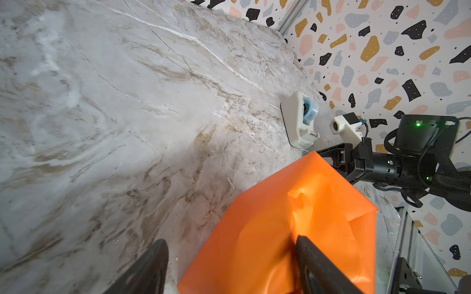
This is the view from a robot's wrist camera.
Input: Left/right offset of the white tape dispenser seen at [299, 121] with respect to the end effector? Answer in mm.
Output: Maybe 142 mm right.
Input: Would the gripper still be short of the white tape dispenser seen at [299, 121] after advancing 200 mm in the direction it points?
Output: yes
